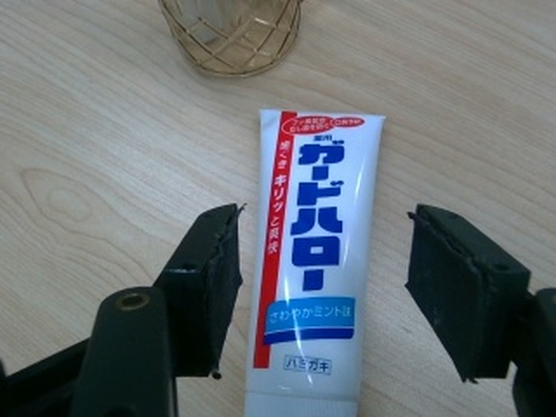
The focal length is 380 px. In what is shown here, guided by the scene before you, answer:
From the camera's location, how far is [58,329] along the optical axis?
0.535 feet

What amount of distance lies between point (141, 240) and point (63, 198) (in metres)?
0.046

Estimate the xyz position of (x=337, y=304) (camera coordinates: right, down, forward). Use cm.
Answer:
(2.1, 3.3, 13.0)

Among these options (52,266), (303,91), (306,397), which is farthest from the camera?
(303,91)

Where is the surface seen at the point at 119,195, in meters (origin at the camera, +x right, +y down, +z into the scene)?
(-0.076, -0.006, 0.184)

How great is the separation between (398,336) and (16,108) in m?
0.223

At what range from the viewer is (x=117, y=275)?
170mm

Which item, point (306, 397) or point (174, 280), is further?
point (306, 397)

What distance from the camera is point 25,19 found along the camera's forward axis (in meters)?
0.228

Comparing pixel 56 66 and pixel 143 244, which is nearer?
pixel 143 244

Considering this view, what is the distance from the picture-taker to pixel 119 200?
0.601ft

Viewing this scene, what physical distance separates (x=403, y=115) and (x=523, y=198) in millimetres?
70

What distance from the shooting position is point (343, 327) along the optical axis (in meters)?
0.127

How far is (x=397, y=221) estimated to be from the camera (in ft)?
0.568

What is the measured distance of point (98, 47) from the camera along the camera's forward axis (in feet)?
0.715

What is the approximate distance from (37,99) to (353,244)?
0.607 ft

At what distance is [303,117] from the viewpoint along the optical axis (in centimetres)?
17.8

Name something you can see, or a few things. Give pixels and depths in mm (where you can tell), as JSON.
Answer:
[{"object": "clear amber glass cup", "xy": [230, 33]}, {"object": "white toothpaste tube", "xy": [313, 261], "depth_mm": 136}]
